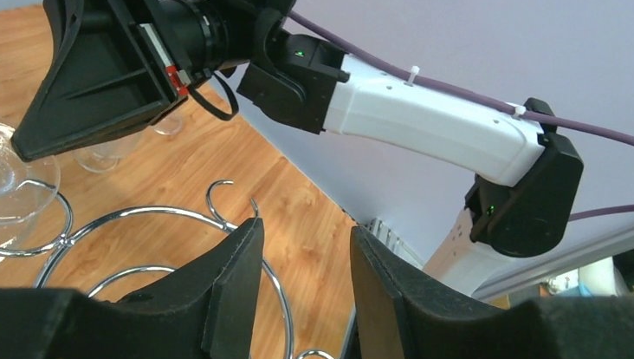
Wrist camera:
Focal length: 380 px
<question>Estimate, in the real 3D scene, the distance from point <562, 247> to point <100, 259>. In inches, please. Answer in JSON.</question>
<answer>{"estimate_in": 31.4}</answer>
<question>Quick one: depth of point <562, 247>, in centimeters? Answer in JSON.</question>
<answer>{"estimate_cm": 73.6}</answer>
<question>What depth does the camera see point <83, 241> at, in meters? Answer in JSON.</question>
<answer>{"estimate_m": 0.424}</answer>
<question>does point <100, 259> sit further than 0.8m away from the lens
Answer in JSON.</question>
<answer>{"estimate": false}</answer>
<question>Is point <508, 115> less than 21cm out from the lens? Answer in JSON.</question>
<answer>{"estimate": false}</answer>
